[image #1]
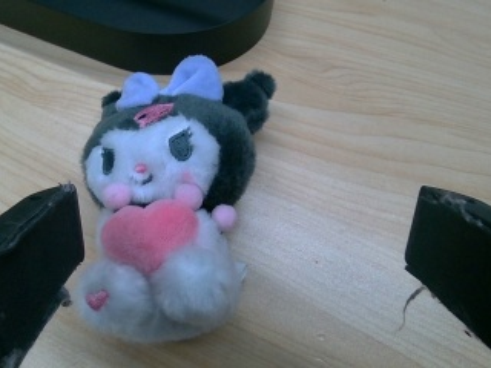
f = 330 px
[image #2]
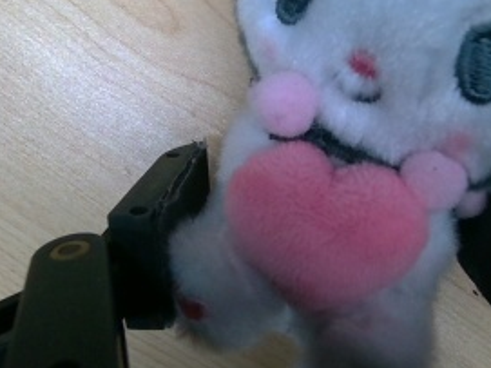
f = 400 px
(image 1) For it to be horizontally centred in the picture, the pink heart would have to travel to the right.
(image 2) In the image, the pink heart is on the right.
